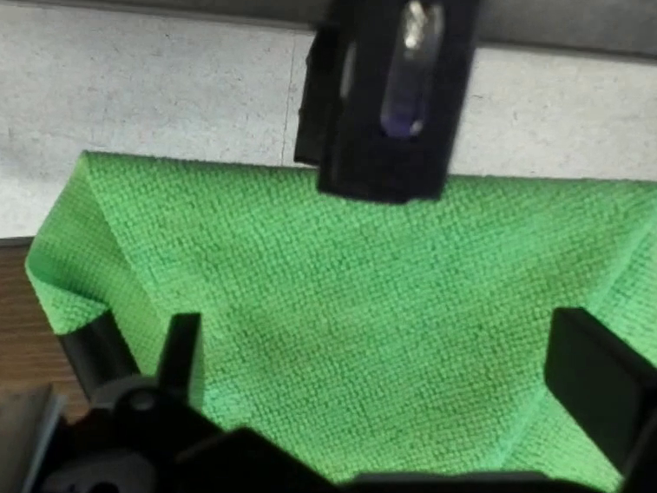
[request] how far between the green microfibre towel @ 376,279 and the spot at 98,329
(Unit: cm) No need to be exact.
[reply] 9 centimeters
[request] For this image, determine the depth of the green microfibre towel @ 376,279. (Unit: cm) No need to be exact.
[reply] 19 centimeters
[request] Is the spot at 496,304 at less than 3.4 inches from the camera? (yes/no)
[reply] No
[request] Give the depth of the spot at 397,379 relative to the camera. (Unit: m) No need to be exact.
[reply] 0.20 meters
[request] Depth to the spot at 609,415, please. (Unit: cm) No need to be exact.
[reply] 14 centimeters
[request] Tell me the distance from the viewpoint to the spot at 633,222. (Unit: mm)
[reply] 185 millimeters
